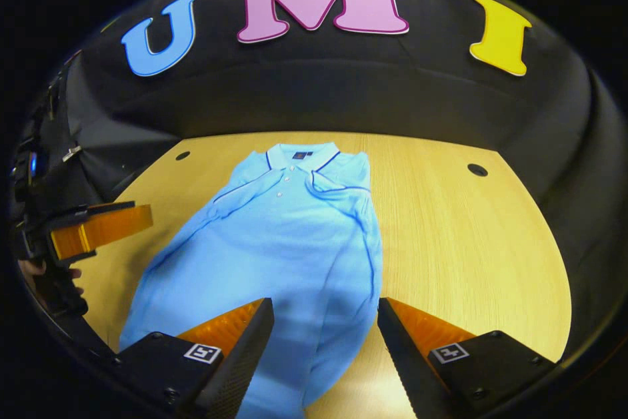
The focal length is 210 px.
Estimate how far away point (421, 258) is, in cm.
24.5
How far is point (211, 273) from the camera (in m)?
0.248
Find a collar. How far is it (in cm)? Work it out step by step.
Position in the image: (325, 151)
Edges: (267, 159), (335, 156)
Apparent size = sqrt((335 - 267)^2 + (159 - 156)^2) = 68 px
Physical size ≈ 15.0 cm
Depth = focal length * physical size / apparent size = 210 * 15.0 / 68 = 46.3 cm
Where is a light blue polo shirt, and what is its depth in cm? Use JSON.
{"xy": [281, 240], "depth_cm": 28.6}
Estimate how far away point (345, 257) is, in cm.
25.7
